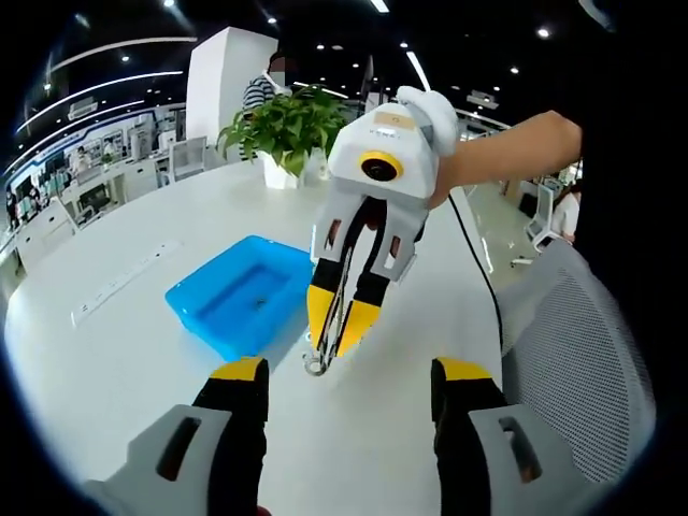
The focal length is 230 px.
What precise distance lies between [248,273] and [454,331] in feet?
1.00

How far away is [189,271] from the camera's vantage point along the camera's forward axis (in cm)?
30.8

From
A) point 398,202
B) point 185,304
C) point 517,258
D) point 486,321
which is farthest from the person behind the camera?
point 517,258

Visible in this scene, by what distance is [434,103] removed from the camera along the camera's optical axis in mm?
113

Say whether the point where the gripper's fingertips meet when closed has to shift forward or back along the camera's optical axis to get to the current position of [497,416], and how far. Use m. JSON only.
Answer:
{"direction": "back", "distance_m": 0.066}

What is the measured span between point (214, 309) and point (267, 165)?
555 millimetres

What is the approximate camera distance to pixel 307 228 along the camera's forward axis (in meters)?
0.47

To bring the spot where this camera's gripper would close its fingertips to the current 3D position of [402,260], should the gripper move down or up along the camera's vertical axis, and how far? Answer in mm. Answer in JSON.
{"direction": "up", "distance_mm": 57}

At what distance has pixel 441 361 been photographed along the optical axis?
0.10 meters

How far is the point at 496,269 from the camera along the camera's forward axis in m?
1.86

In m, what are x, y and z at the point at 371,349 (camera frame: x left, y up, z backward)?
(-0.025, -0.102, -0.239)

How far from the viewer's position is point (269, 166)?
2.143 feet

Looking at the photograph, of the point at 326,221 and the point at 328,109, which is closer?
the point at 326,221

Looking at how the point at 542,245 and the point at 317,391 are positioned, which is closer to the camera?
the point at 317,391

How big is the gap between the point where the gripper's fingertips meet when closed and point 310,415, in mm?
106

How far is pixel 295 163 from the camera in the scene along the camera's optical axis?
0.58 meters

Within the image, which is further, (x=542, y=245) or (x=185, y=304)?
(x=542, y=245)

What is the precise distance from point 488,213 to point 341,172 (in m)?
4.01

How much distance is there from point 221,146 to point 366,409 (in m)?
0.75

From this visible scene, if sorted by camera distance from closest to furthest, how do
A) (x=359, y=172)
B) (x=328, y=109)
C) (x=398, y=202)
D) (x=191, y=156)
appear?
(x=359, y=172) < (x=398, y=202) < (x=328, y=109) < (x=191, y=156)

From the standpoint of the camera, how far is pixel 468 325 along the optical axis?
278mm

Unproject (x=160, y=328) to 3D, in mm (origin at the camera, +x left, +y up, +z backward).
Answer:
(242, -90, -207)

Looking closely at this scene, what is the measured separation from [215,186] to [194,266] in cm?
51.6

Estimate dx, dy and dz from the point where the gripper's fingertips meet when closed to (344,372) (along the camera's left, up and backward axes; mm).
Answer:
(8, -58, -96)

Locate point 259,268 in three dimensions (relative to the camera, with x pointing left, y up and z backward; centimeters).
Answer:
(13.8, -1.5, -33.3)

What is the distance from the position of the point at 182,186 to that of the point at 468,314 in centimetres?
102.0

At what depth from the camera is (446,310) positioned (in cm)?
30.2
